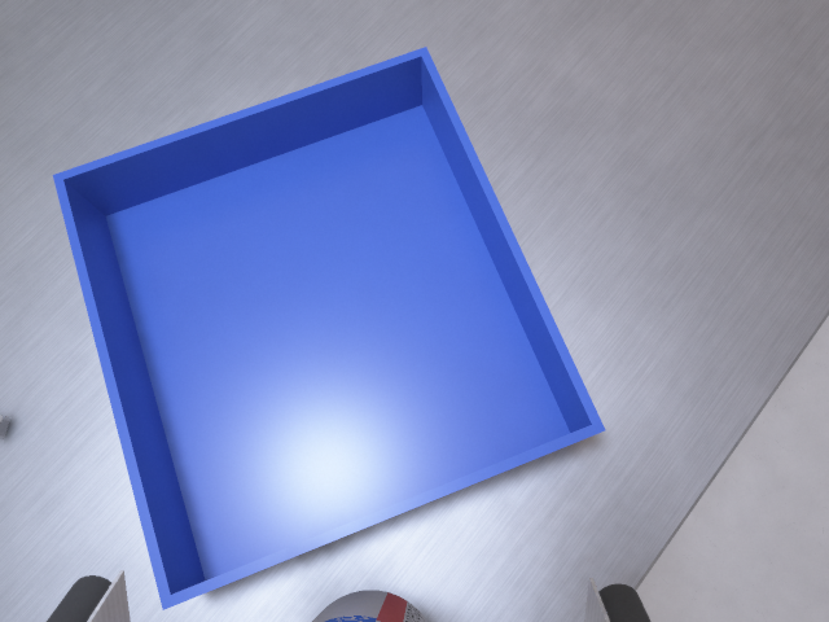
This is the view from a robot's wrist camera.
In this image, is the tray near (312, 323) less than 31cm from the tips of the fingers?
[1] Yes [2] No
1
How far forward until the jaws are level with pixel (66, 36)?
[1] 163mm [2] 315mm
2
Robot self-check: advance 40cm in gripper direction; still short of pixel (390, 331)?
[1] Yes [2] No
2
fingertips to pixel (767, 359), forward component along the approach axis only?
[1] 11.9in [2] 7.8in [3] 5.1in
2
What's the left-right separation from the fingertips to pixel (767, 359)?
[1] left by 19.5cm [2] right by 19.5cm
2
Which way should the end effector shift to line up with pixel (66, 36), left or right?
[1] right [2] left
2
